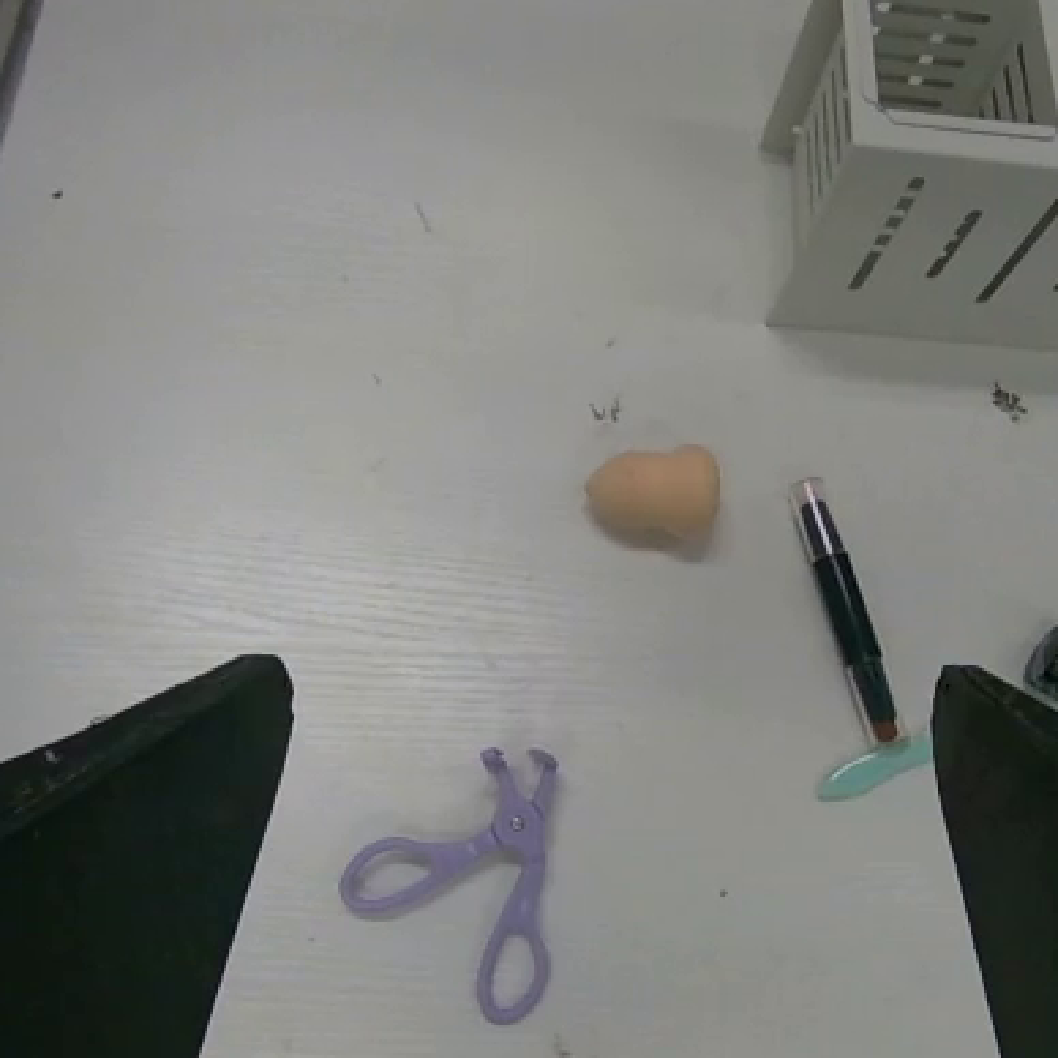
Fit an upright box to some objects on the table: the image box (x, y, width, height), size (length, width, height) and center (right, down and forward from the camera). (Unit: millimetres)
- beige makeup sponge: [586, 444, 134, 99]; [52, 37, 34]; [52, -11, 450] mm

